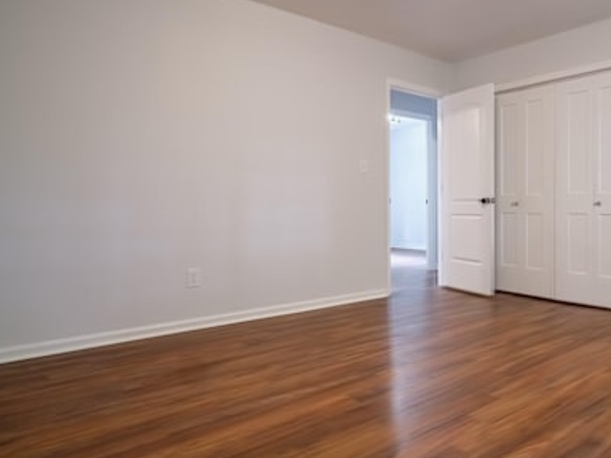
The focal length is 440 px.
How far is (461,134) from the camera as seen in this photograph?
4401 millimetres

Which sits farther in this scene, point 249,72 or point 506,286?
point 506,286

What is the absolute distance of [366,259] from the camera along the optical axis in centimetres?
424

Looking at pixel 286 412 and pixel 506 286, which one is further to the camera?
pixel 506 286

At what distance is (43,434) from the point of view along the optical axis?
6.49 feet

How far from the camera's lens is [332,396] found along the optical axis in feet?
6.87

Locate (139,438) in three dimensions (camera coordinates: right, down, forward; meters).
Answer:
(-0.61, 0.79, 1.88)

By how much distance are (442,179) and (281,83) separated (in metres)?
2.10

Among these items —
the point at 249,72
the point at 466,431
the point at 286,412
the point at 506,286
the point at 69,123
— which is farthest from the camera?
the point at 506,286

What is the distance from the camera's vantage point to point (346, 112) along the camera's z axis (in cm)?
408

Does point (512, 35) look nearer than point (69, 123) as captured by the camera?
No

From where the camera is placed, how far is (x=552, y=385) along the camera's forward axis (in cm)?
200

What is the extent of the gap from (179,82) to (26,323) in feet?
5.86

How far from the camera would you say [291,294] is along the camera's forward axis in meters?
3.85

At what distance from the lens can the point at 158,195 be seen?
3.31 m

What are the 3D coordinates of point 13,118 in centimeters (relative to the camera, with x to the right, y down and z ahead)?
(-164, -65, 290)

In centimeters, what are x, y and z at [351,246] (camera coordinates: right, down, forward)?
(46, 16, 415)

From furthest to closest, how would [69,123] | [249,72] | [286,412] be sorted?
[249,72], [69,123], [286,412]

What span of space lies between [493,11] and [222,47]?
2.18 m

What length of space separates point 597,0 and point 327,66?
7.41 feet

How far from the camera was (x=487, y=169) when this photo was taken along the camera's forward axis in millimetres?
4146

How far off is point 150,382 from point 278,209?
171 centimetres

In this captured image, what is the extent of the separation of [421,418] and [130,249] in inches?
88.8
